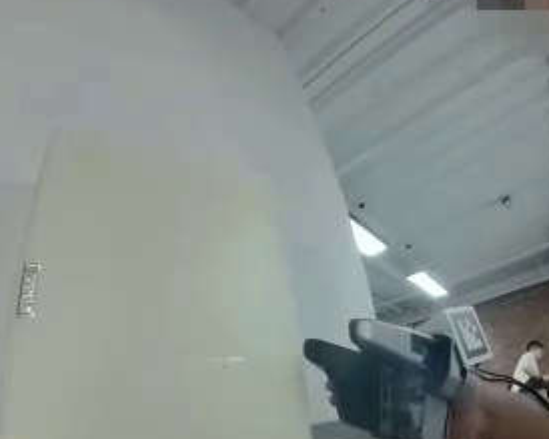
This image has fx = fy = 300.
**Question:** Not the pixel distance, the real one: how far is the surface at column 325, row 419 from the surface at column 223, row 103? Reply in plain English.
**Answer:** The straight-line distance between the surface at column 325, row 419 and the surface at column 223, row 103 is 63.9 cm.

**Question:** What distance separates the surface at column 223, row 103 from the camera? Reply in plain English.
**Answer:** The estimated depth of the surface at column 223, row 103 from the camera is 65.6 cm.

**Question:** Where along the depth axis is the surface at column 197, row 133, counting from the camera? Reply in plain English.
**Answer:** From where the picture was taken, the surface at column 197, row 133 is about 52.1 cm away.

**Question:** the surface at column 345, row 117 or the surface at column 11, row 77 nearer to camera
Reply in plain English.
**Answer:** The nearer to the camera, of the surface at column 345, row 117 and the surface at column 11, row 77, is the surface at column 11, row 77.

**Question:** Depth to the surface at column 325, row 419, please. Reply in plain English.
**Answer:** Looking through the camera, the surface at column 325, row 419 is about 40.8 cm away.

